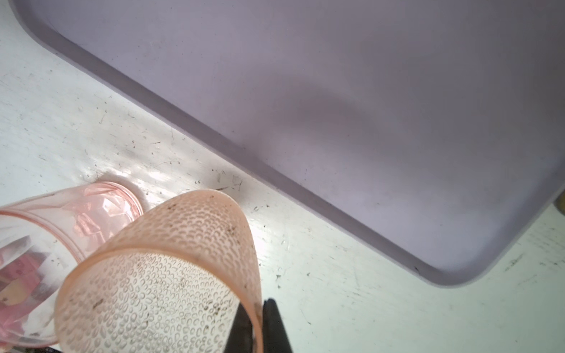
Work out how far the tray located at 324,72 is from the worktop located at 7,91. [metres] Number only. 0.221
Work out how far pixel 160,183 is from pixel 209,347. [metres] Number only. 0.112
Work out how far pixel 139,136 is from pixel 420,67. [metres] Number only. 0.199
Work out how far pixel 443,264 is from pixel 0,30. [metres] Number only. 0.360
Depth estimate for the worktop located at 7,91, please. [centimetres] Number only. 15.0
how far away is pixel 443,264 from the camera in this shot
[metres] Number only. 0.212
